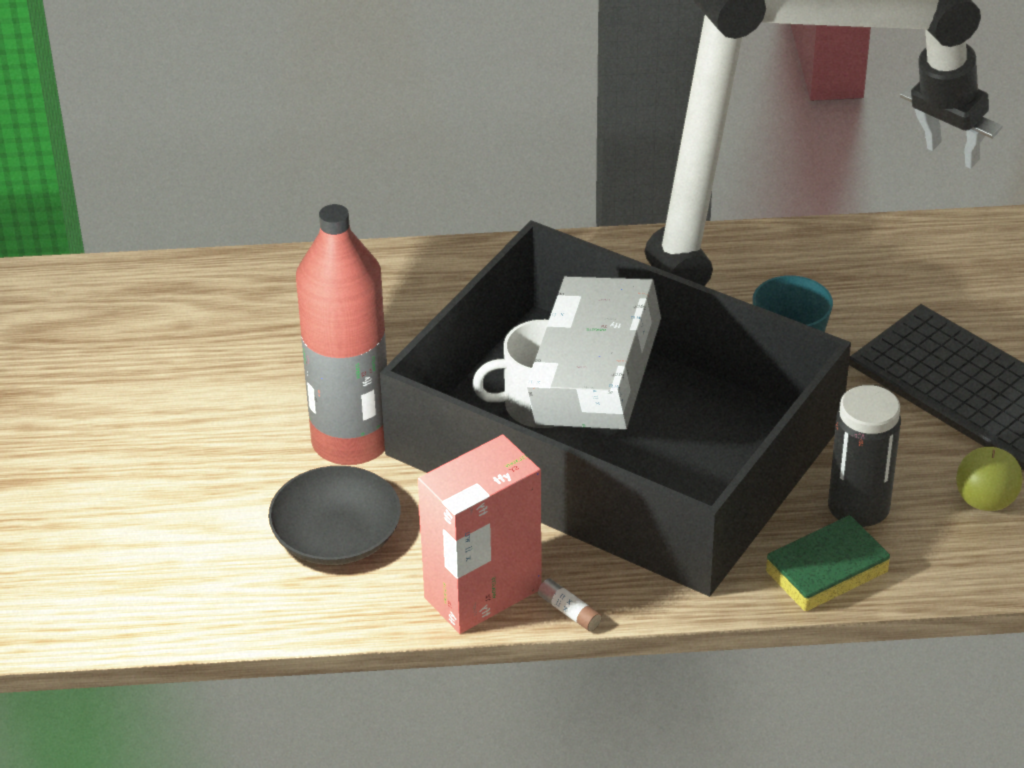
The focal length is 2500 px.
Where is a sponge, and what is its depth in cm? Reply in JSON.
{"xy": [827, 563], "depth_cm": 254.7}
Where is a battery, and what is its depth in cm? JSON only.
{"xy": [569, 604], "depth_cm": 251.8}
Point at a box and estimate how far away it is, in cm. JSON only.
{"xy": [481, 533], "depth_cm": 244.4}
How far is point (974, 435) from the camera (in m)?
2.707
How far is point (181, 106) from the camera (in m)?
4.781
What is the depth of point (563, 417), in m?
2.606
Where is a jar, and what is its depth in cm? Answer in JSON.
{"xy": [864, 455], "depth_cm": 254.3}
